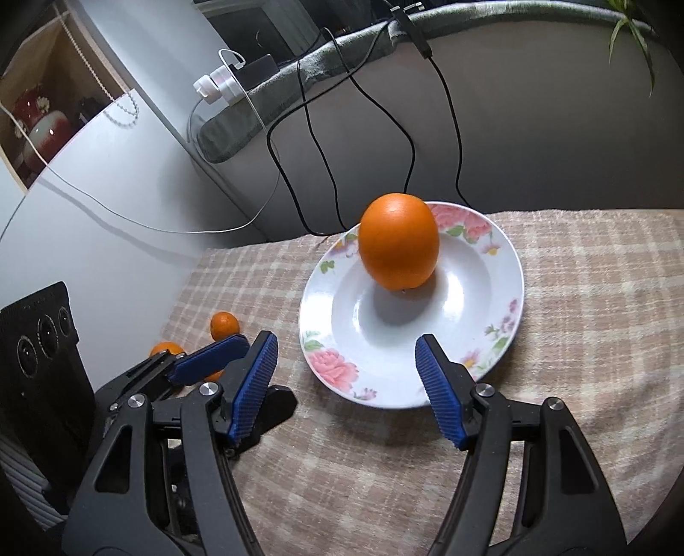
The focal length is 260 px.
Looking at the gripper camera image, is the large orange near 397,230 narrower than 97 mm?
yes
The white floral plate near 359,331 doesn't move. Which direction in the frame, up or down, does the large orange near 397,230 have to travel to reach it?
down
